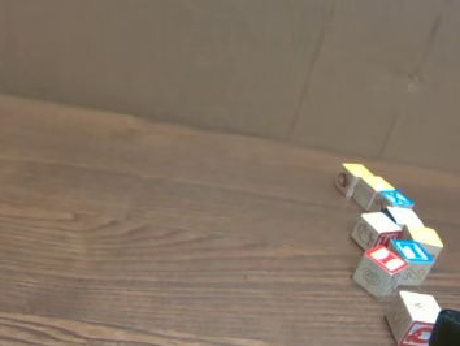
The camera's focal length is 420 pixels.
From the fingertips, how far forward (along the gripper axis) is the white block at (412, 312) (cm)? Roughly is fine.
17 centimeters ahead.
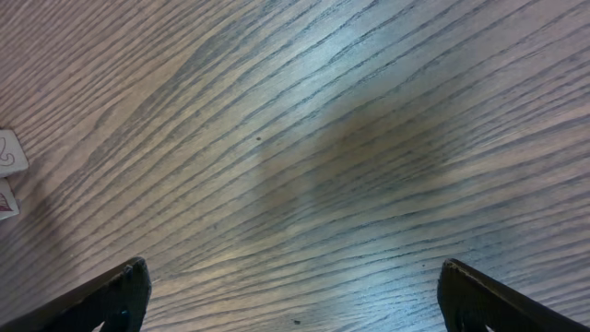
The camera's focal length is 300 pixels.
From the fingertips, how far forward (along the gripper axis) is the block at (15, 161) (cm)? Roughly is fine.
12 centimeters ahead.
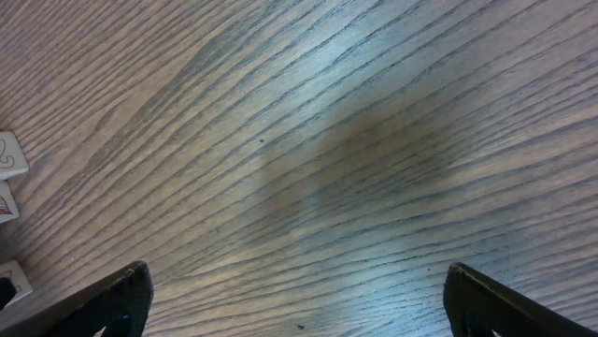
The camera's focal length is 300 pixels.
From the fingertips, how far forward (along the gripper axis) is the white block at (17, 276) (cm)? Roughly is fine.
11 centimeters ahead.
